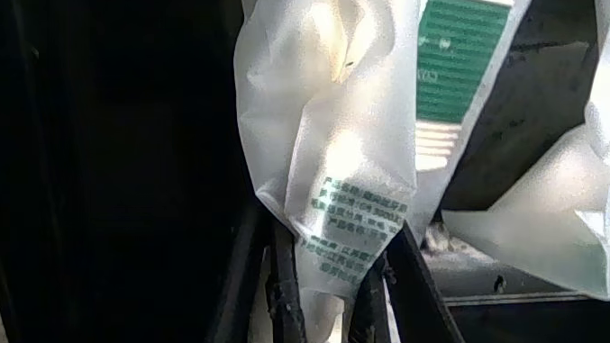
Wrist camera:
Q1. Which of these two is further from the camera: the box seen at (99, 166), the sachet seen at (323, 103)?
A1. The box.

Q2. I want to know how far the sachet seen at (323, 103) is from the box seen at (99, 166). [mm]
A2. 70 mm.

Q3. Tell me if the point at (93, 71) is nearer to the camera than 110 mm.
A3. Nope.

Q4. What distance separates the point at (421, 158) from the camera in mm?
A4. 149 mm.

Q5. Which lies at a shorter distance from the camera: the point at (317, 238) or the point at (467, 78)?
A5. The point at (317, 238).

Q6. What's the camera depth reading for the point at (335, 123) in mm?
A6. 104 mm.

